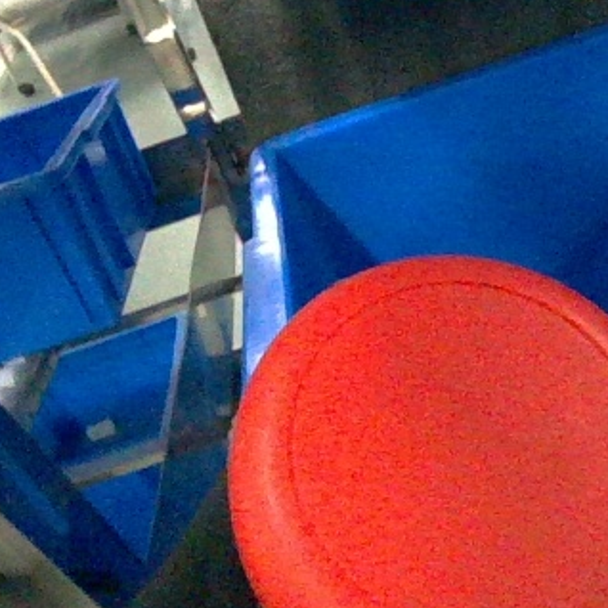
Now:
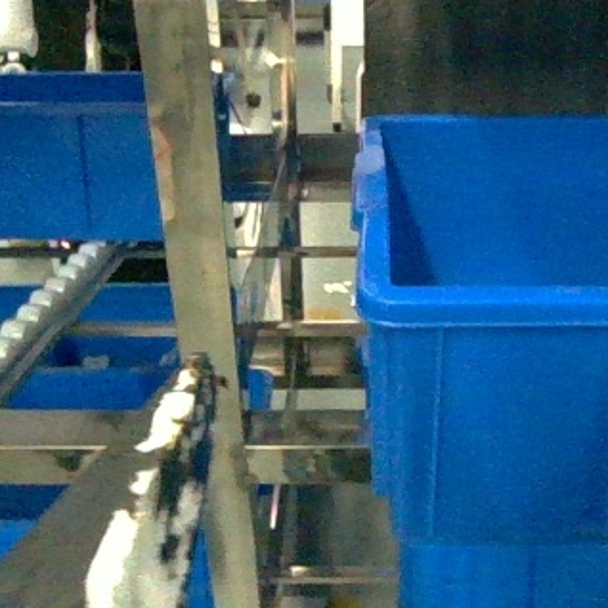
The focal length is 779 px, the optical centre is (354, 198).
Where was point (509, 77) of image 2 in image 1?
[433, 24]
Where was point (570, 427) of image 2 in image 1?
out of view
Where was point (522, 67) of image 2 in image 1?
[448, 5]
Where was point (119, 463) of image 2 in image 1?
on the gripper
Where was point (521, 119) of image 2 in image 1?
[468, 79]
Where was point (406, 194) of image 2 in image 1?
[347, 226]
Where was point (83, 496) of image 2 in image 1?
on the gripper
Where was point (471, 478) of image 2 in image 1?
out of view
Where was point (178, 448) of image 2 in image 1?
on the gripper
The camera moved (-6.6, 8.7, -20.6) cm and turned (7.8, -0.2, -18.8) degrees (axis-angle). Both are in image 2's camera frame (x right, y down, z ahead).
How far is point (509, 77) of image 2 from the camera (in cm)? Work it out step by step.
Match in image 1: (433, 24)
Lens distortion: small
Without the rotation = (433, 24) rotated by (-7.8, 0.2, 18.8) degrees = (468, 165)
Disparity in y = 165 - 77 = 88 px
Pixels from centre = 165 - 198 = -33 px
Depth = (focal length · move down - pixels from centre · move ahead) / disparity = (779 · 8.7 - (-33) · (-20.6)) / 88 = (6777.3 - 679.8) / 88 = 6097.5 / 88 = 69.3 cm
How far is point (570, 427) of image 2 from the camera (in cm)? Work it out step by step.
Match in image 1: out of view, so can't triangulate
Depth ≈ 40.1 cm
